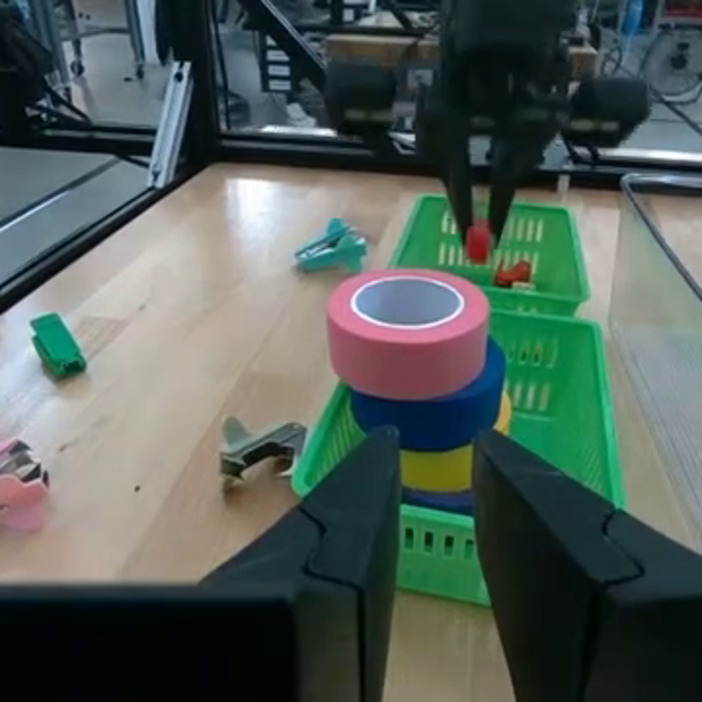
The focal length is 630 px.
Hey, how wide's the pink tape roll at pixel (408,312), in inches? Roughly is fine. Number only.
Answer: 2
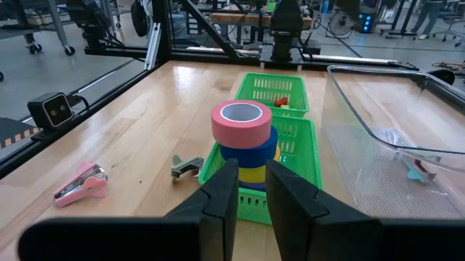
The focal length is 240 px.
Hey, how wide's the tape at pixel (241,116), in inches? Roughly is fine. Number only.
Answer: 2
